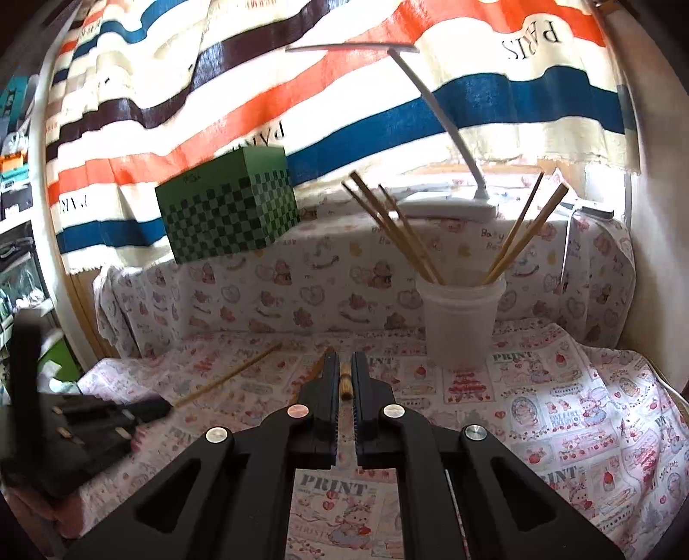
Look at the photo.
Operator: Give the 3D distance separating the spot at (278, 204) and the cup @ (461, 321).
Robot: 280 millimeters
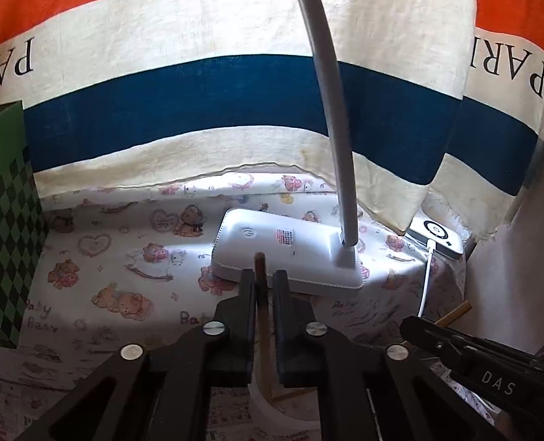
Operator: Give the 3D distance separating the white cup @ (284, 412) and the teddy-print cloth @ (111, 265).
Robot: 180 millimeters
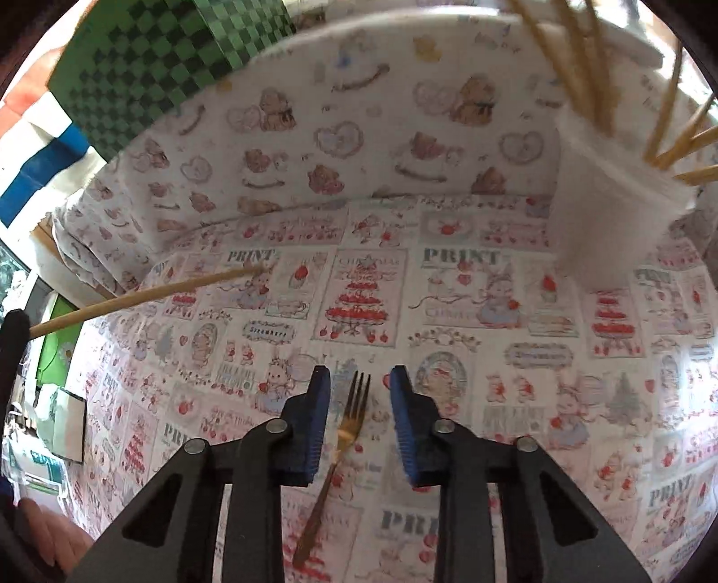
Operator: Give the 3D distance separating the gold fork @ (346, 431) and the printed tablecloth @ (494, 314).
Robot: 108 millimeters
